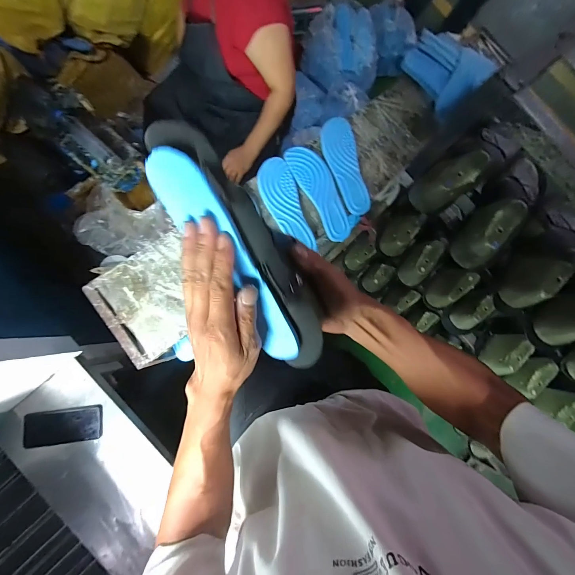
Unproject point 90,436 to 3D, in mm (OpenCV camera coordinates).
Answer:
(-458, 345, 669)

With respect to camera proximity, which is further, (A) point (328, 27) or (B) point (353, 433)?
(A) point (328, 27)

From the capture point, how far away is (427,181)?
0.507 metres

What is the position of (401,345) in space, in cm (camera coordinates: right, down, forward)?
(14.5, 7.4, 36.5)

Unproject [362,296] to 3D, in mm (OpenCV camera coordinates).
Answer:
(93, 11, 361)

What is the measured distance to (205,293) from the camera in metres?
0.272

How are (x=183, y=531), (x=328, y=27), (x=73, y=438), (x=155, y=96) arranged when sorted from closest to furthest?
(x=183, y=531) < (x=73, y=438) < (x=155, y=96) < (x=328, y=27)

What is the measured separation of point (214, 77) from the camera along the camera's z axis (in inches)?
38.23

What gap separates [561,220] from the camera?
53.3 cm

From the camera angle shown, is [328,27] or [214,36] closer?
[214,36]

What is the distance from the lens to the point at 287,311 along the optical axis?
0.963 feet

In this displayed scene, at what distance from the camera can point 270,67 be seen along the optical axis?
2.929ft

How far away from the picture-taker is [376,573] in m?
0.213

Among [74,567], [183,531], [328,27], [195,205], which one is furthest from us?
[328,27]

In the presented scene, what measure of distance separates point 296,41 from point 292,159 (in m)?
1.234

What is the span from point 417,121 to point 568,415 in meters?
0.804

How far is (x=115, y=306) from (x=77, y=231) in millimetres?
410

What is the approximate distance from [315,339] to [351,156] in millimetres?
524

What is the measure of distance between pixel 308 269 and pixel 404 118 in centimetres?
62.0

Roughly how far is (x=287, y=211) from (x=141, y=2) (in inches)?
48.22

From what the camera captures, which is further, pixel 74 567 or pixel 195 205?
pixel 74 567

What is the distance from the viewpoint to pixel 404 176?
560 mm

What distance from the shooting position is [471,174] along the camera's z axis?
48.2 centimetres
